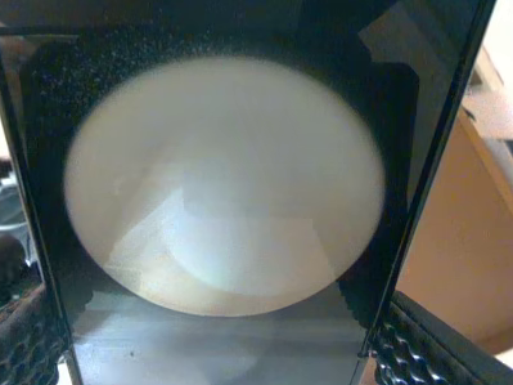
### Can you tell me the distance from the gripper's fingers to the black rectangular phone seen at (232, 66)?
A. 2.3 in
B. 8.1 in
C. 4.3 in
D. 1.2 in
A

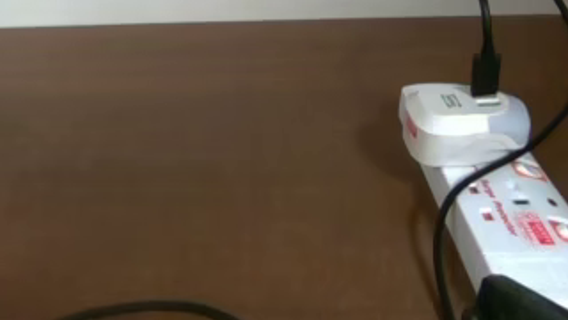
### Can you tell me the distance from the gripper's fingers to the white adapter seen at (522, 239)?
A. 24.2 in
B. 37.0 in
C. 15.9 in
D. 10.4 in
D

